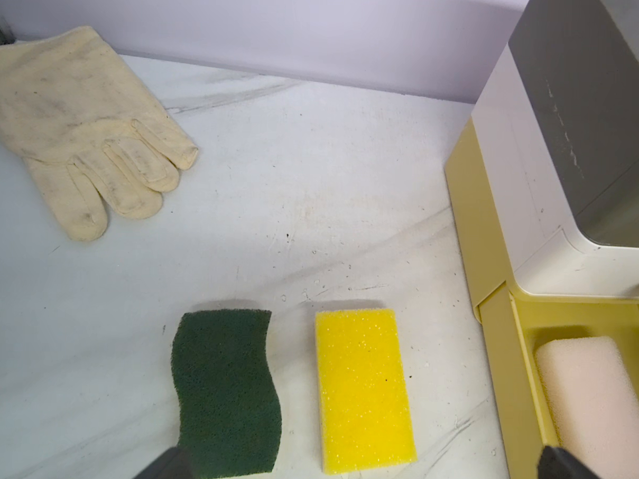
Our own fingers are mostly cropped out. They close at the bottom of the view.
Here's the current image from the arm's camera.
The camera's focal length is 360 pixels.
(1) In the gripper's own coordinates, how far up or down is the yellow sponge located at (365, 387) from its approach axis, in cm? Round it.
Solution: 12 centimeters down
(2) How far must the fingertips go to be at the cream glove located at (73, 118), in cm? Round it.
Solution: 43 centimeters
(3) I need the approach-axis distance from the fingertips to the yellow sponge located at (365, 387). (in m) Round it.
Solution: 0.15 meters
